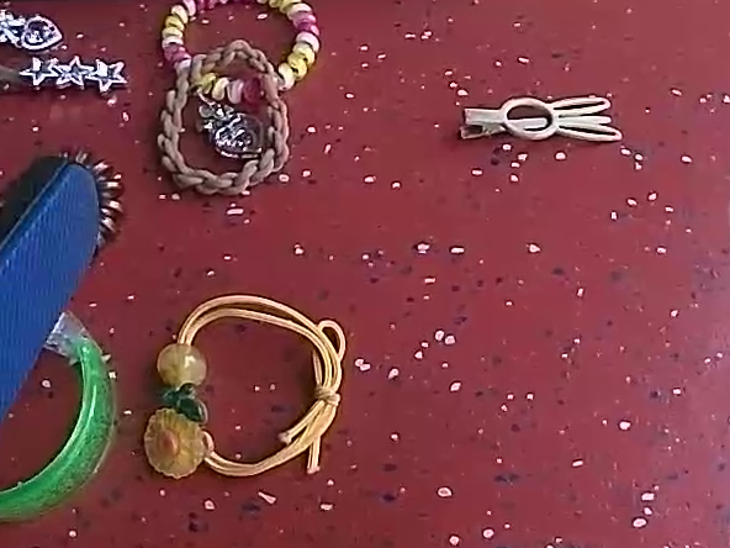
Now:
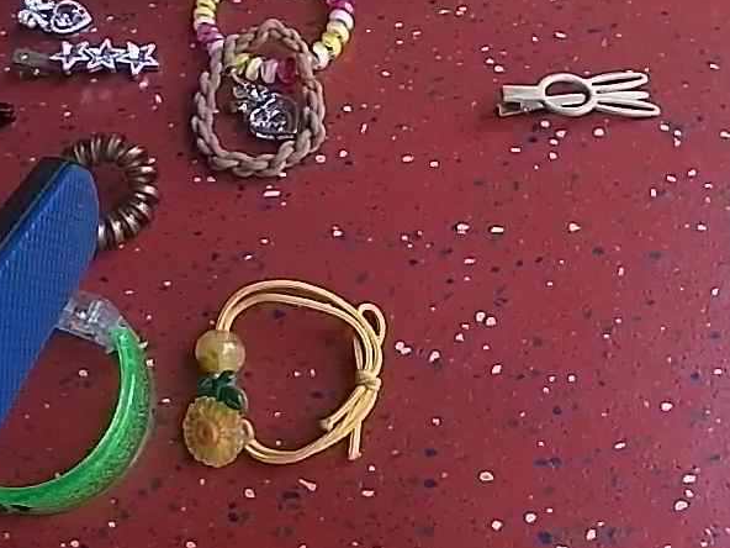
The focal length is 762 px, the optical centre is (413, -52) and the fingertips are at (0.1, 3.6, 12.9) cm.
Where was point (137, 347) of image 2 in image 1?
[100, 359]
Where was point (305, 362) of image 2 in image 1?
[265, 377]
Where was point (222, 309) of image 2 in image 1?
[184, 323]
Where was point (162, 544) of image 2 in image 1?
out of view
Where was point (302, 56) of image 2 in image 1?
[268, 76]
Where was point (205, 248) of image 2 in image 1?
[168, 264]
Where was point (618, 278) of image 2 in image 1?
[577, 298]
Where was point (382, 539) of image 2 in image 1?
out of view
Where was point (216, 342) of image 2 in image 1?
[177, 355]
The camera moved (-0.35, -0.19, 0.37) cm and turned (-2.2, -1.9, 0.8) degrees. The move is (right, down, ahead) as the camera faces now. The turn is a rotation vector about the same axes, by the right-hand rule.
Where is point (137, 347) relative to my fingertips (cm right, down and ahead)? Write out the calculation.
Match in image 1: (100, 359)
Lens distortion: too large to triangulate
Estimated depth ≈ 18.1 cm
Right of the camera ≈ -7.7 cm
Down from the camera ≈ 11.1 cm
Offset = (right, down, depth) − fingertips = (-7.7, 11.1, 18.1) − (0.1, 3.6, 12.9) = (-7.8, 7.5, 5.2) cm
Is that point where the fingertips would close? no
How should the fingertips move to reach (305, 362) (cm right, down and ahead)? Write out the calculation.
Match in image 1: (265, 377)
Lens distortion: too large to triangulate
Estimated depth ≈ 18.5 cm
Right of the camera ≈ -3.0 cm
Down from the camera ≈ 11.3 cm
Offset = (right, down, depth) − fingertips = (-3.0, 11.3, 18.5) − (0.1, 3.6, 12.9) = (-3.1, 7.7, 5.6) cm
Is that point where the fingertips would close? no
